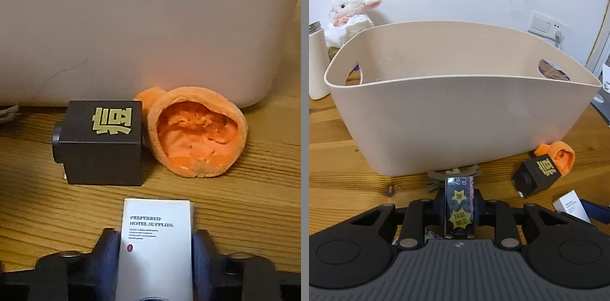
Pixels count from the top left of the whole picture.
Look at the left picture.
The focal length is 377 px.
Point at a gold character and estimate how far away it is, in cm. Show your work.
Position in the image: (112, 119)
Edges: (92, 120), (131, 120)
Size in the image = 131 − 92 = 39 px
True size ≈ 2.0 cm
Distance = focal length × true size / size in the image = 377 × 2.0 / 39 = 19.3 cm
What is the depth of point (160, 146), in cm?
19.9
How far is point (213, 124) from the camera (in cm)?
20.5
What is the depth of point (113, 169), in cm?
18.9
